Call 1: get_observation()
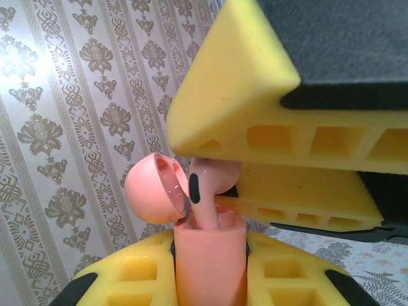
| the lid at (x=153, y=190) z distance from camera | 6.9 centimeters |
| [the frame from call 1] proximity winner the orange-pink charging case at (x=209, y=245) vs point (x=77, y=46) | The orange-pink charging case at (x=209, y=245) |
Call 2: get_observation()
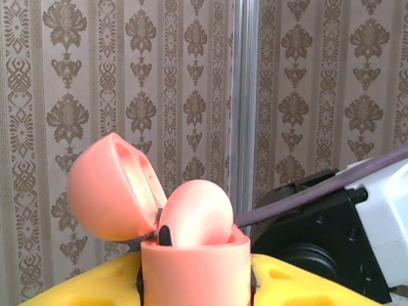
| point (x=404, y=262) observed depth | 19.2 centimeters |
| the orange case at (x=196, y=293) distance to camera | 6.7 centimeters |
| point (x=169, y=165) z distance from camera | 72.9 centimeters |
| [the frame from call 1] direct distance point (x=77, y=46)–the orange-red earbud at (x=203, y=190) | 53.8 centimeters |
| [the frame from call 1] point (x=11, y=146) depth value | 40.5 centimeters |
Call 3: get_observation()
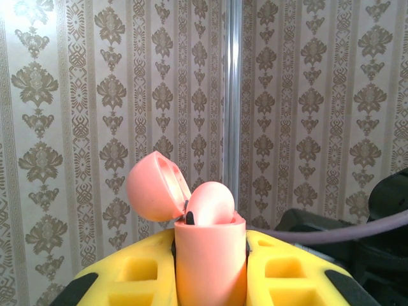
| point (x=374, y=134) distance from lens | 60.6 centimeters |
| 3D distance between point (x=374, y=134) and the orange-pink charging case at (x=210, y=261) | 68.6 centimeters |
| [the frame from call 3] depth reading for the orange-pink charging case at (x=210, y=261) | 6.3 centimeters |
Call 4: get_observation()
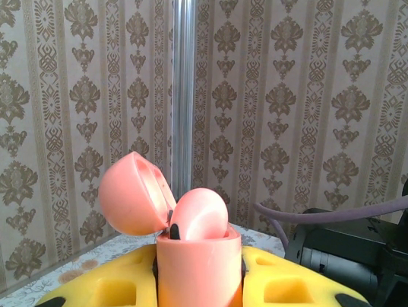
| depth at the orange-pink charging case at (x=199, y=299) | 6.6 centimeters |
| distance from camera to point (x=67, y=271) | 50.3 centimeters |
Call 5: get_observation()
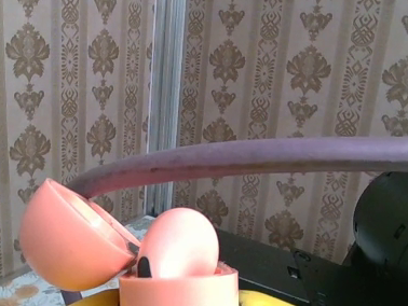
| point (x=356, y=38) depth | 62.0 centimeters |
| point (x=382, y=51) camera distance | 60.6 centimeters |
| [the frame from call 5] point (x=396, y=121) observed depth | 61.2 centimeters |
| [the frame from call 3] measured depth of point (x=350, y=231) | 19.0 centimeters |
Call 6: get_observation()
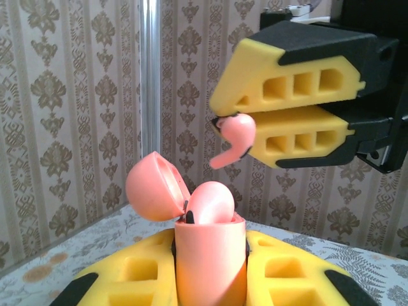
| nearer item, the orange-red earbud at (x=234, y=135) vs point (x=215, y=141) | The orange-red earbud at (x=234, y=135) |
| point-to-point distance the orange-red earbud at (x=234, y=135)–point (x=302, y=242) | 50.3 centimeters |
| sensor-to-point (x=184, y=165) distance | 73.6 centimeters |
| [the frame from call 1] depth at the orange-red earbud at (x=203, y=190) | 6.7 centimeters |
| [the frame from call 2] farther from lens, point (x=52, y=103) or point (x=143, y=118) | Point (x=143, y=118) |
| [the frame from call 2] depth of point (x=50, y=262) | 55.6 centimeters |
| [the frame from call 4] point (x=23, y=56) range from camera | 44.7 centimeters |
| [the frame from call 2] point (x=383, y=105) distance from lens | 69.1 centimeters |
